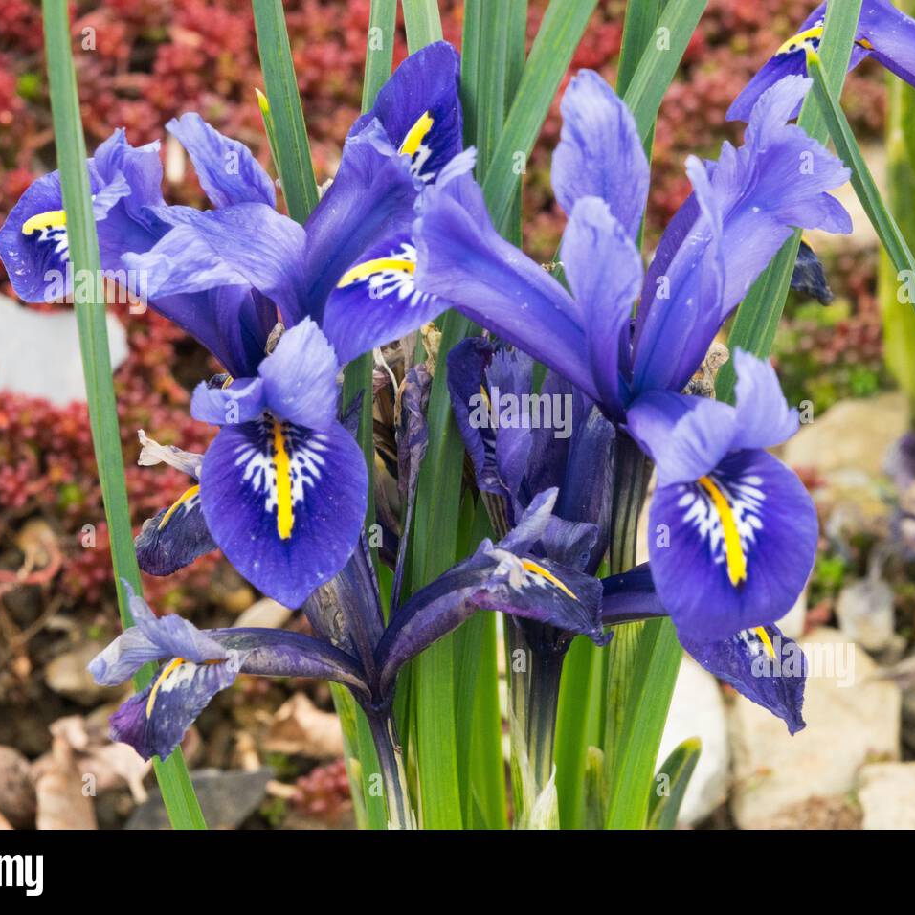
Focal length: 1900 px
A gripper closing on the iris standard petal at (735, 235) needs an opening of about 0.013 meters.
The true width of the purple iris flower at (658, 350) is 0.060 meters.
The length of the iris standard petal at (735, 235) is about 0.039 meters.
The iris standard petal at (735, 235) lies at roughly 0.209 meters from the camera.
